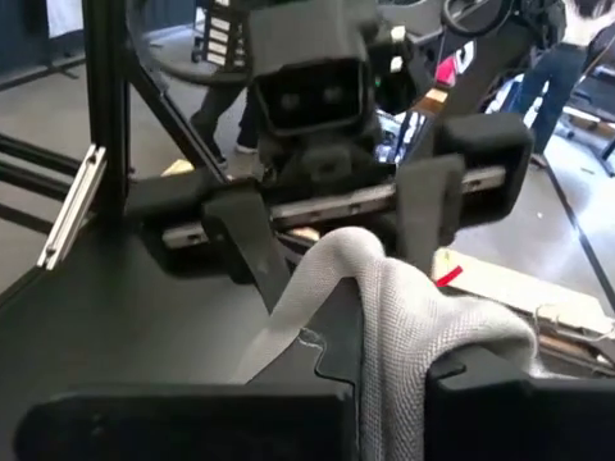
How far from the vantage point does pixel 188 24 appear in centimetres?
371.0

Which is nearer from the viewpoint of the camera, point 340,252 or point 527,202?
point 340,252

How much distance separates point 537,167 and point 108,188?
11.941ft

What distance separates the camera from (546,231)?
100.42 inches

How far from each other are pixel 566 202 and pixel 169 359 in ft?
10.842

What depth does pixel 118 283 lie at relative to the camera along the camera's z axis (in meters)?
0.489

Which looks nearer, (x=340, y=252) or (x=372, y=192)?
(x=340, y=252)

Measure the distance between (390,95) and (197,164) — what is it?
0.911 feet

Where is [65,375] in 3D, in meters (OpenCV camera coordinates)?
(-0.220, 0.133, 0.393)

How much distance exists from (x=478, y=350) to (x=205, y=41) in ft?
5.511

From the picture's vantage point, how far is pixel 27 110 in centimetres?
221.4

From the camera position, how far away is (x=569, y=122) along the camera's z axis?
12.705 ft

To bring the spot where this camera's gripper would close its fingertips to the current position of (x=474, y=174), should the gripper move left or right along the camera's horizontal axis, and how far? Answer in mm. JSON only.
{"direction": "right", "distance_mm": 60}

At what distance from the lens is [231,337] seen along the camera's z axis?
0.466 metres

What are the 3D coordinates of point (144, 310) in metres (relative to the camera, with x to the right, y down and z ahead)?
(-0.178, 0.088, 0.468)

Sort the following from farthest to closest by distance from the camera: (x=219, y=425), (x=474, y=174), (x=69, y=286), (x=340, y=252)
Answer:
(x=69, y=286)
(x=474, y=174)
(x=340, y=252)
(x=219, y=425)

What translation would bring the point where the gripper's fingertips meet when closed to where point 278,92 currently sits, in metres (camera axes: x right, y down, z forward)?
(-0.028, -0.074, 0.062)

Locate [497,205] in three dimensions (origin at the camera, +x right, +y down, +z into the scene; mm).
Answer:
(97, -13, 206)

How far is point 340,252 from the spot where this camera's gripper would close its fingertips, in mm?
14

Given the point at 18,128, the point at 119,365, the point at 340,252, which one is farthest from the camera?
the point at 18,128

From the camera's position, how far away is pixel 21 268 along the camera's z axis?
0.480 meters

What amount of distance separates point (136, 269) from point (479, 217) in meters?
0.423

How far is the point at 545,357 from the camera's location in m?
0.534

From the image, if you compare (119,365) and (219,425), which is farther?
(119,365)

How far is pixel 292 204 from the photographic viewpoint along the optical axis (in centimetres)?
20.1

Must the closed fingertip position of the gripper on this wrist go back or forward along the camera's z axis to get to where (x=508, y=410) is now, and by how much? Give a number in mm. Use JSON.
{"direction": "back", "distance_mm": 67}

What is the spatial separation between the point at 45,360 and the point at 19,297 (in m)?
0.088
